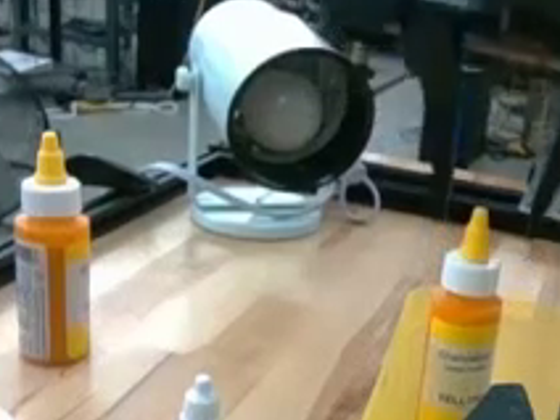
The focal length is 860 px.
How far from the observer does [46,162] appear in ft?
1.573

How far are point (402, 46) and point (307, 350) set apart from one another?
21.2 centimetres

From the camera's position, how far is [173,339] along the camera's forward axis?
0.533m

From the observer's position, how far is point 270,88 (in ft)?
2.228

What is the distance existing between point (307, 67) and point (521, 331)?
0.876 ft

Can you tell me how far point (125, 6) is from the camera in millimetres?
3837

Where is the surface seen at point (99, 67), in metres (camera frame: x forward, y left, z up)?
(3.921, 0.727, 0.592)

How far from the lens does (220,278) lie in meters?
0.613

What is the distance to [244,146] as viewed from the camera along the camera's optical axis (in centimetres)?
68.8

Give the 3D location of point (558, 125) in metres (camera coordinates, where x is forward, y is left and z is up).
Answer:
(0.376, -0.126, 0.039)

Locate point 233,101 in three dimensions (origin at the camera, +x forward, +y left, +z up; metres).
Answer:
(0.654, 0.029, 0.078)

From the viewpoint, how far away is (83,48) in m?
3.966

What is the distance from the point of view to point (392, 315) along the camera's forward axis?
572mm

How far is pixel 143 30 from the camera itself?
376.5 centimetres

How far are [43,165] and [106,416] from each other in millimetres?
133

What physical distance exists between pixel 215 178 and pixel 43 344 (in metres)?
0.262
